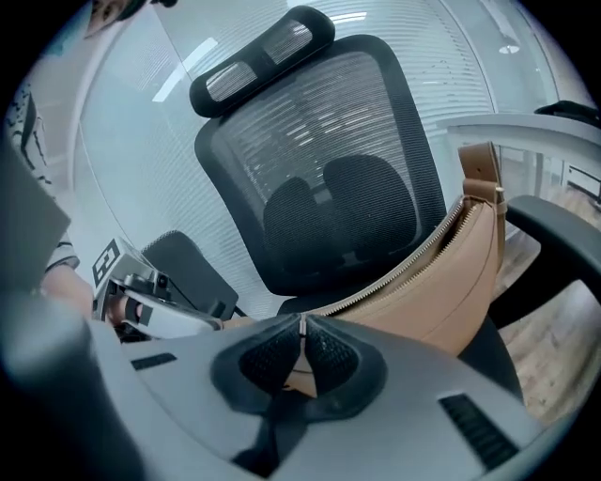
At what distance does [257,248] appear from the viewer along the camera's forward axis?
0.340 metres

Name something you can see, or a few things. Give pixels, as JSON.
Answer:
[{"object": "gold zipper", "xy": [395, 269]}]

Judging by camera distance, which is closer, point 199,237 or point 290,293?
point 290,293

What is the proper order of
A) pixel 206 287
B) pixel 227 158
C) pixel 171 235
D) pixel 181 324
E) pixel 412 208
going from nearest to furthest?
pixel 181 324 < pixel 412 208 < pixel 227 158 < pixel 171 235 < pixel 206 287

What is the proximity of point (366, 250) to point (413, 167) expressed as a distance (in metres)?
0.188

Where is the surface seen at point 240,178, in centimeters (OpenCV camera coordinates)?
(-14.7, -15.5, 30.8)

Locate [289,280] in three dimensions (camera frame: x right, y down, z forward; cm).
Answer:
(-3.3, 10.1, 37.2)

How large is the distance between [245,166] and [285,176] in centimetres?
10.9

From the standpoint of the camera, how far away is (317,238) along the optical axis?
0.303m

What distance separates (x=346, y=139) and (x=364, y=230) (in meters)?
0.179

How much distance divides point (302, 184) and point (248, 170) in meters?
0.139

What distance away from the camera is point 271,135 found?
25.8 centimetres

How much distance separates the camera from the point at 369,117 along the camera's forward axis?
0.196 m

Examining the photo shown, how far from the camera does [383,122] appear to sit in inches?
7.56

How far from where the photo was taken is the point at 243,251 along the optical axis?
2.004 feet

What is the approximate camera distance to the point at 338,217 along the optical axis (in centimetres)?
27.5

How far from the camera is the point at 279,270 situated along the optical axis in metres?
0.355

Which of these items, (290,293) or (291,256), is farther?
(290,293)
